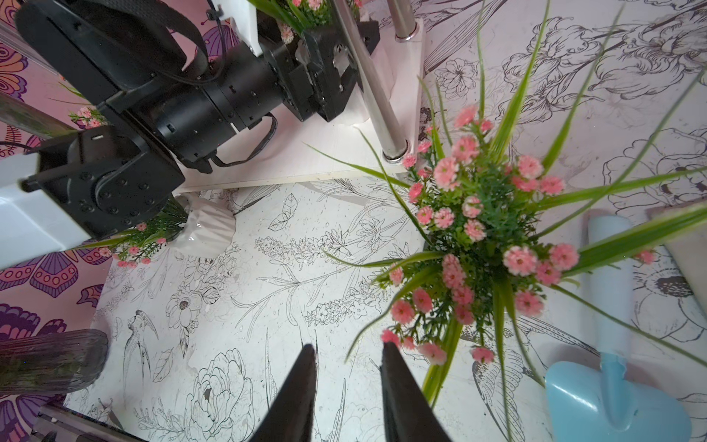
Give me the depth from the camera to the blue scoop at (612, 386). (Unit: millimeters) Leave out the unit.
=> 172
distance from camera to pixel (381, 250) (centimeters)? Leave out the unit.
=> 30.8
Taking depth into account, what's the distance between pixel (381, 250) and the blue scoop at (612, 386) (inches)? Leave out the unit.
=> 8.2
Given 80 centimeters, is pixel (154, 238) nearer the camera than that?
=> yes
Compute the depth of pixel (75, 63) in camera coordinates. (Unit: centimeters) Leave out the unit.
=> 15.8
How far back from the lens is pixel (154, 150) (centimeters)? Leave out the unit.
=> 19.2
